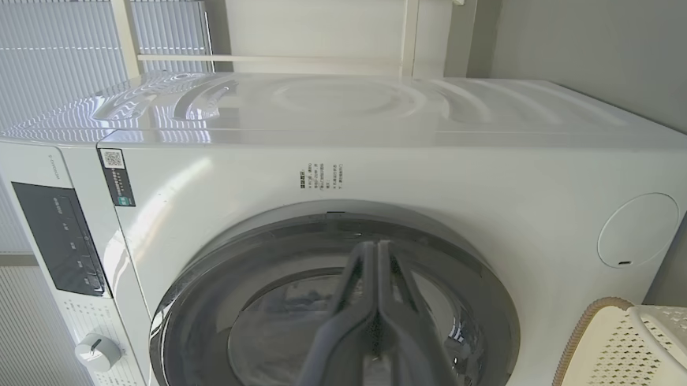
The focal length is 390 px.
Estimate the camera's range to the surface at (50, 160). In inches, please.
It's roughly 14.8in from the lens.
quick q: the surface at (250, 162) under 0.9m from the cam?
yes
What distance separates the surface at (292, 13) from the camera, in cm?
98.6cm from the camera.
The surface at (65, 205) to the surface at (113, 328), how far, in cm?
Looks like 15.6cm.
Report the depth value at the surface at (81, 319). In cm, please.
About 45.5cm from the camera.
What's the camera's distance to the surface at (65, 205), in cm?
About 39.5cm.
